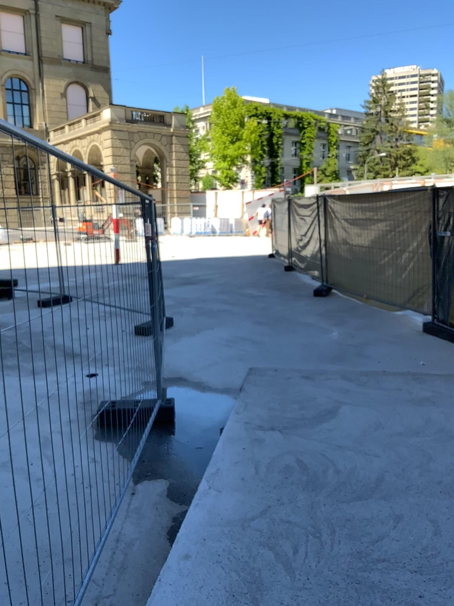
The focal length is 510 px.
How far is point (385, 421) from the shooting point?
160 inches

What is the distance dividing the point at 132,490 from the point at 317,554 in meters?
1.44

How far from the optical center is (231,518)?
8.87 feet

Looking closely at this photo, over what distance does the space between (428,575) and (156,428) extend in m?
2.56

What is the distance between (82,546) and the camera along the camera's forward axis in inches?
107

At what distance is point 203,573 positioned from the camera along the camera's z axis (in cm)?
226

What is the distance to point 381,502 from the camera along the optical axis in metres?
2.85

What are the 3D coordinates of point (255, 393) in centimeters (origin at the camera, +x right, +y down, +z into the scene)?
(26, 87, 486)

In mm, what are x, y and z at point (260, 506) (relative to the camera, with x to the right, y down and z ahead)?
(178, 1134, 2816)

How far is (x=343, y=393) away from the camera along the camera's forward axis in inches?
188

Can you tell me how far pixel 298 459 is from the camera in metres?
3.41

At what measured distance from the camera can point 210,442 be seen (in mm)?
4031

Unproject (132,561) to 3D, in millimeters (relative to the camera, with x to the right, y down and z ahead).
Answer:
(-499, 1357, 2664)

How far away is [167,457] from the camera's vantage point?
3838 millimetres
